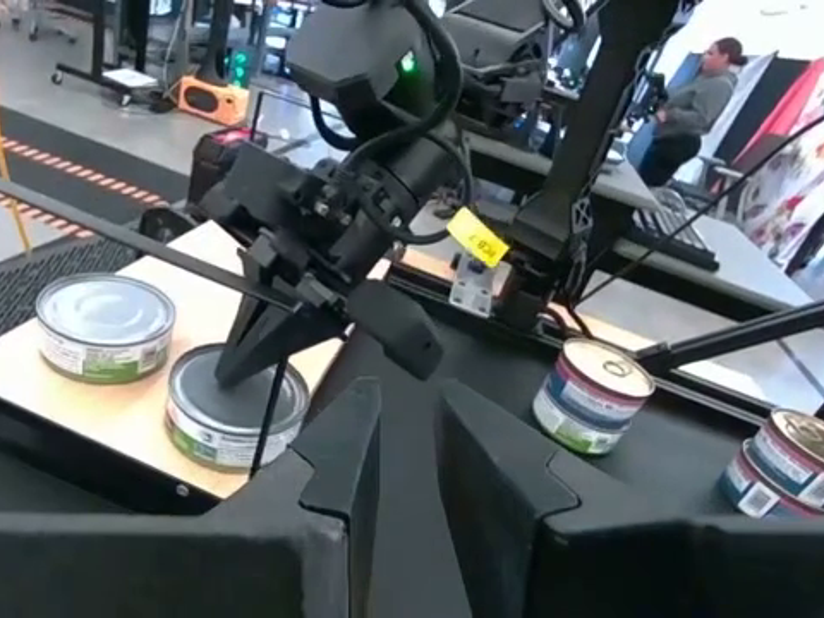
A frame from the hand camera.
The green-labelled silver-topped tin seen at (105, 315) is positioned to the gripper's left.
The forward offset of the green-labelled silver-topped tin seen at (105, 315) from the gripper's fingertips along the approach axis is 24 cm.
